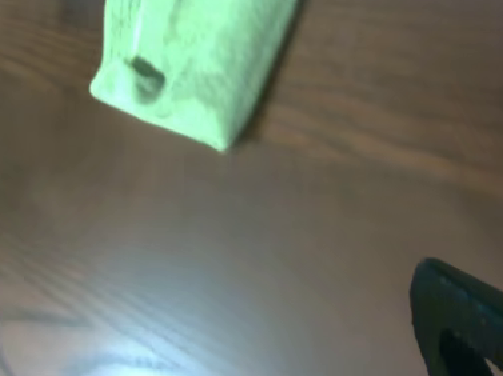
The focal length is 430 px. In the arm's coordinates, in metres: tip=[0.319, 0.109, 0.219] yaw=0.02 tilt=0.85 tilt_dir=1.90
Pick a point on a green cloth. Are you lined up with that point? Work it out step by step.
Green cloth: at (196, 26)
Spot straight below the gripper: (299, 302)
Gap right in the picture ≈ -0.063 m
Gap up in the picture ≈ 0.212 m
Picture right, in the arm's axes = (cos(yaw), sin(yaw)) = (cos(0.02), sin(0.02)) = (1.000, 0.020)
Picture up, in the arm's axes = (-sin(yaw), cos(yaw)) = (-0.020, 1.000)
Move = gap right × picture right + gap up × picture up = -0.063 × (1.000, 0.020) + 0.212 × (-0.020, 1.000) = (-0.067, 0.211) m
Goal = tip + move = (0.319, 0.109) + (-0.067, 0.211) = (0.252, 0.320) m
Length of the move = √((-0.067)² + 0.211²) = 0.221 m
Lined up (within 0.02 m)? 0.221 ≥ 0.02, so no
